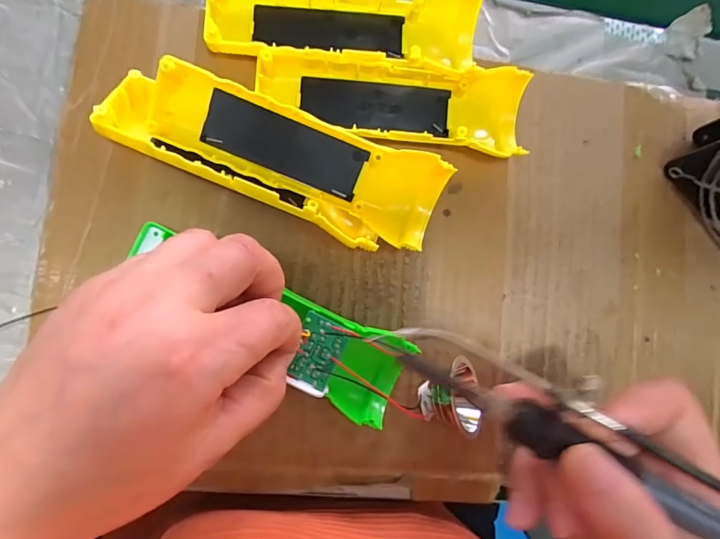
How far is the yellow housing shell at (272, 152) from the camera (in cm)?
23.9
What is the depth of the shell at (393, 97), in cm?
26.1
